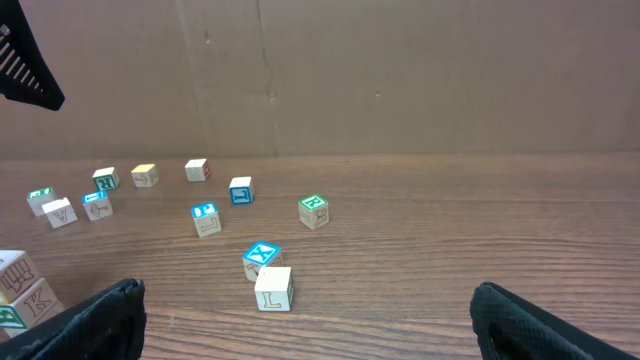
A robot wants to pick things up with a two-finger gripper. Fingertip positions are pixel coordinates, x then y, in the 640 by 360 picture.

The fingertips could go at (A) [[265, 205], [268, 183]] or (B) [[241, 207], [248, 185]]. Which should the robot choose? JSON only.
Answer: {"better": "B", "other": "misses"}

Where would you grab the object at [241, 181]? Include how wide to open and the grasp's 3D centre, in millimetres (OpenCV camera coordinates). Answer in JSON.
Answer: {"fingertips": [[227, 197], [260, 194]], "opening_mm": 51, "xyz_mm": [-112, 26, 494]}

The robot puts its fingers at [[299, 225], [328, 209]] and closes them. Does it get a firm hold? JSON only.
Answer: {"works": true}

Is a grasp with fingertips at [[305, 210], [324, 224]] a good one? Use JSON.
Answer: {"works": true}

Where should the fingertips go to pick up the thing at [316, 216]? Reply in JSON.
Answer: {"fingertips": [[297, 224], [329, 210]]}

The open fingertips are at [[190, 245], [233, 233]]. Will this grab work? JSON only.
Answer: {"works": false, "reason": "misses"}

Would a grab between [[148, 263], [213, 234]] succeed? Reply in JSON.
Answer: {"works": false, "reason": "misses"}

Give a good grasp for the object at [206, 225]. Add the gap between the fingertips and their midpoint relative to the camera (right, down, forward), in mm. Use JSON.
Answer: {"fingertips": [[187, 230], [227, 218]], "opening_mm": 52, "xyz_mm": [-145, 61, 431]}

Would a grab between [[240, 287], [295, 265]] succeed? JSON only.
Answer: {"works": true}

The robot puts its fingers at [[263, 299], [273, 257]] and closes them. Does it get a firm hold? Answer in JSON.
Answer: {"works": false, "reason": "finger_hits_object"}

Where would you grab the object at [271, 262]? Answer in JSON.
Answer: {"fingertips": [[230, 290], [305, 265]]}

